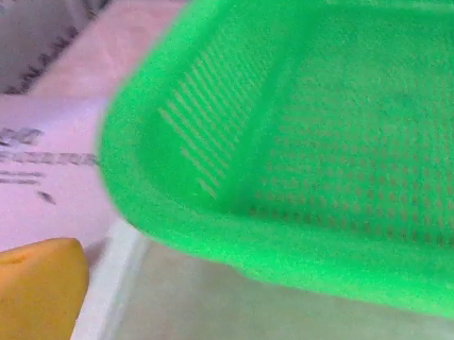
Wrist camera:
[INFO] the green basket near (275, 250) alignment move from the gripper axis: 0.2 inches left and 0.9 inches down
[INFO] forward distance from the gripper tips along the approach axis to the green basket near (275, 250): 1.0 inches
